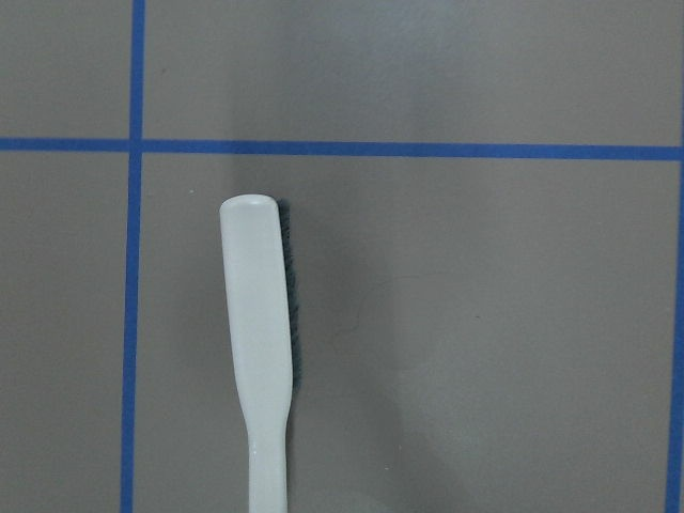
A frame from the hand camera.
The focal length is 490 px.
Input: Looking at this photo, what's the depth of the surface at [537, 250] in m? Return JSON.
Output: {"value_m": 0.354}
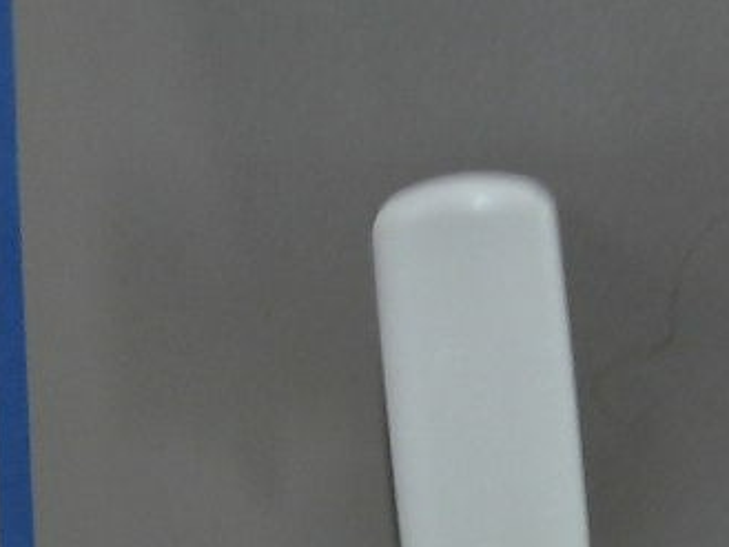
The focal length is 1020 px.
Input: Looking at this photo, what's the depth of the surface at [229, 266] in m? Return JSON.
Output: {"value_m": 0.272}
